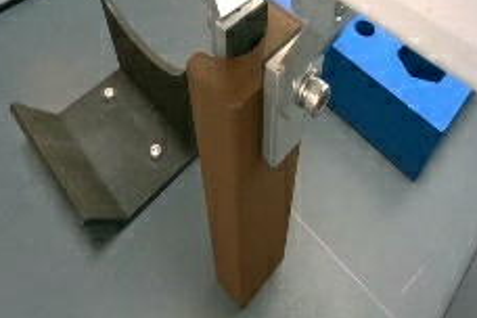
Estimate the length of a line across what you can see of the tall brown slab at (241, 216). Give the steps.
Physical size ≈ 13.9 cm
Endpoints: (240, 306), (244, 57)
Size in pixels = √((244 - 240)² + (306 - 57)²) = 249 px
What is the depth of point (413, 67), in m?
0.307
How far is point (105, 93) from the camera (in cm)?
31.2
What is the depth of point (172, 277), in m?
0.248
